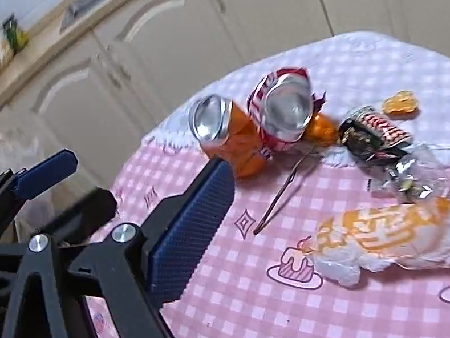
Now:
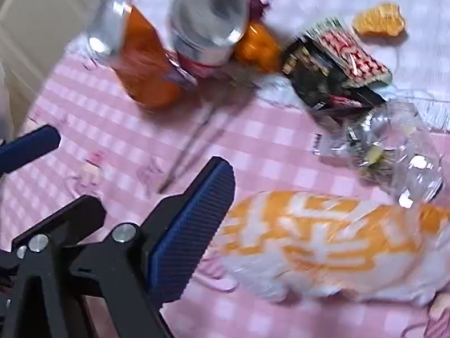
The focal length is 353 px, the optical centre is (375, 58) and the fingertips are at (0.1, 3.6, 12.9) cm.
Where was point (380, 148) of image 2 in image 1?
[410, 179]
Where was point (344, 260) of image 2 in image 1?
[397, 236]
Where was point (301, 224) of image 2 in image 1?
[368, 223]
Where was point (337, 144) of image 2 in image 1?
[382, 182]
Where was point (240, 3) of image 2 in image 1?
[308, 99]
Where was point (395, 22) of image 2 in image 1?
[410, 103]
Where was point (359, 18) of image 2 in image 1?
[386, 104]
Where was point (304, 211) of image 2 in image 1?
[369, 216]
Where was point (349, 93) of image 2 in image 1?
[386, 151]
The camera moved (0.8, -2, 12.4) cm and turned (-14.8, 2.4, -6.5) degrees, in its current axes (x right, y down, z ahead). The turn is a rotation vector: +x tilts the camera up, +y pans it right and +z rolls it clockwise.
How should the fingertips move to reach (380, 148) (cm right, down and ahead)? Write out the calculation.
Match in image 1: (410, 179)
Lens distortion: too large to triangulate
Depth ≈ 19.1 cm
Right of the camera = (x - centre x) * depth / focal length = (380 - 375) * 19.1 / 353 = 0.3 cm
Down from the camera = (y - centre y) * depth / focal length = (148 - 58) * 19.1 / 353 = 4.9 cm
From the fingertips = (right, down, depth) - fingertips = (0.3, 4.9, 19.1) - (0.1, 3.6, 12.9) = (0.2, 1.3, 6.2) cm
Between the fingers? no
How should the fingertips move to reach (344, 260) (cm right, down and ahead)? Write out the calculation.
Match in image 1: (397, 236)
Lens distortion: large, but it mostly cancels out here
Without the rotation = (397, 236) rotated by (14.8, -2.4, 6.5) degrees = (367, 133)
Disparity in y = 133 - 260 = -127 px
Pixels from centre = 133 - 58 = 75 px
Depth = (focal length * move down - pixels from centre * move ahead) / disparity = (353 * (-2) - 75 * 12.4) / (-127) = (-706 - 930) / (-127) = -1636 / (-127) = 12.9 cm
Right of the camera ≈ -1.3 cm
Down from the camera ≈ 8.4 cm
From the fingertips = (right, down, depth) - fingertips = (-1.3, 8.4, 12.9) - (0.1, 3.6, 12.9) = (-1.4, 4.8, 0.0) cm
Between the fingers? no
